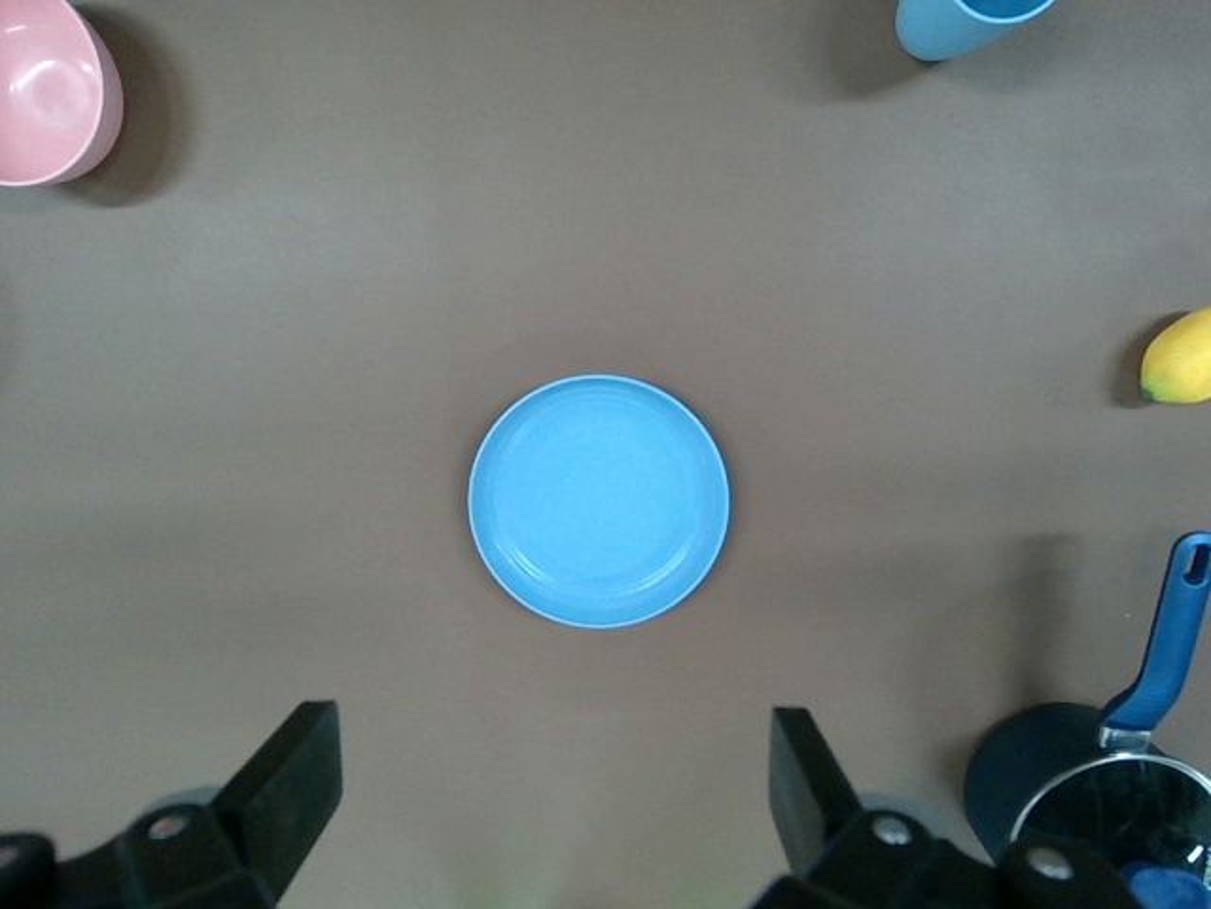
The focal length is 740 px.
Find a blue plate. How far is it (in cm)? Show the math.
Location: (598, 478)
Edges: (470, 501), (727, 501)
Span in the image = 727 − 470 = 257 px
Physical span ≈ 19.9 cm
Depth = focal length × physical span ÷ span in the image = 740 × 19.9 ÷ 257 = 57.3 cm
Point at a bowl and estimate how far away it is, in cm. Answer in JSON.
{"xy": [61, 99], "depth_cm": 52.8}
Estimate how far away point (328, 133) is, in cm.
53.5
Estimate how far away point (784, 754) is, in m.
0.133
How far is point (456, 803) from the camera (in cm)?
63.9
